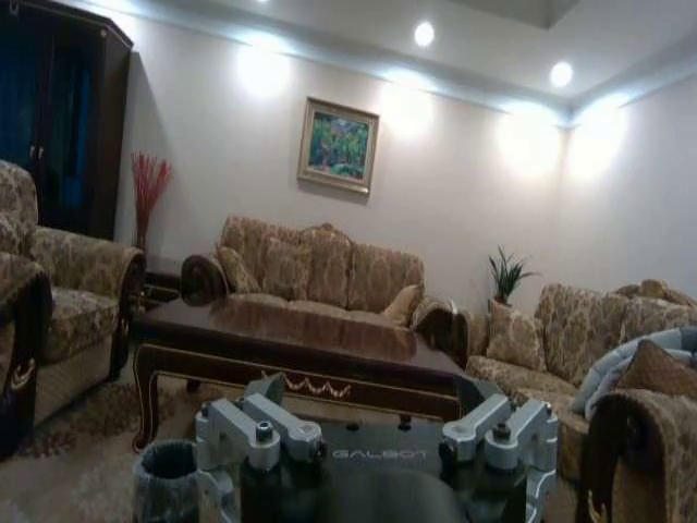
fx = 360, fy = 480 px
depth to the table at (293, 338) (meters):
1.87
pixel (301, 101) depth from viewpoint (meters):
3.72
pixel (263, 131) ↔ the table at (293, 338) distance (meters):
2.36
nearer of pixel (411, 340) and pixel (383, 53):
pixel (411, 340)
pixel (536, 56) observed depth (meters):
3.33
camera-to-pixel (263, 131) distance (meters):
3.69
